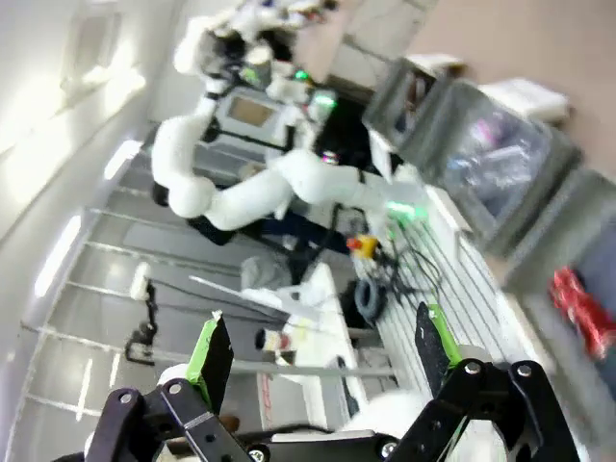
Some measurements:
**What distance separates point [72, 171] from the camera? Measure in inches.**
106.5 inches.

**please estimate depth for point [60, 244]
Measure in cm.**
268.8 centimetres.

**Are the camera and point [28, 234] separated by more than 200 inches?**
No.

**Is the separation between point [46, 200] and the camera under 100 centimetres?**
No.

